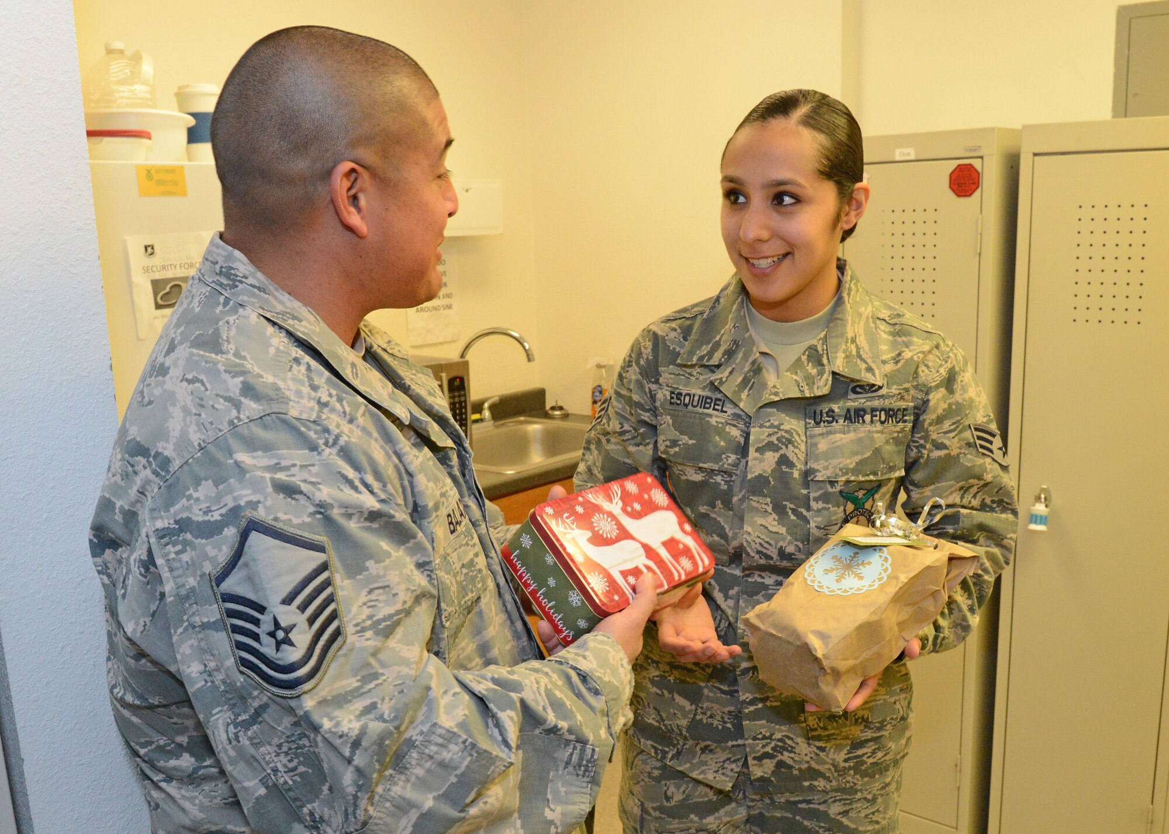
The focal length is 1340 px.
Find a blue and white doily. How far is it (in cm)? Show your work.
Location: (847, 569)
Opposite edges: (804, 572), (888, 564)
Apparent size = √((888 - 804)² + (572 - 564)²) = 84 px
Physical size ≈ 8.7 cm
Depth = focal length · physical size / apparent size = 1340 · 8.7 / 84 = 138.8 cm
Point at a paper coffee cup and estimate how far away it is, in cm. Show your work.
Location: (201, 115)
Opposite edges: (196, 84), (200, 161)
Apparent size = √((200 - 196)² + (161 - 84)²) = 77 px
Physical size ≈ 11.3 cm
Depth = focal length · physical size / apparent size = 1340 · 11.3 / 77 = 196.6 cm
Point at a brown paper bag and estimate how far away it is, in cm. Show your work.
Location: (851, 613)
Opposite edges: (760, 671), (958, 545)
Apparent size = √((958 - 760)² + (671 - 545)²) = 235 px
Physical size ≈ 24.0 cm
Depth = focal length · physical size / apparent size = 1340 · 24.0 / 235 = 136.9 cm
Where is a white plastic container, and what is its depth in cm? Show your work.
Location: (149, 121)
Opposite edges: (85, 111), (186, 140)
Apparent size = √((186 - 85)² + (140 - 111)²) = 105 px
Physical size ≈ 14.2 cm
Depth = focal length · physical size / apparent size = 1340 · 14.2 / 105 = 181.2 cm
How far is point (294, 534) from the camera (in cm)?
102.2
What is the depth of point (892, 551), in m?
1.390
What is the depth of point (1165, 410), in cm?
198.4
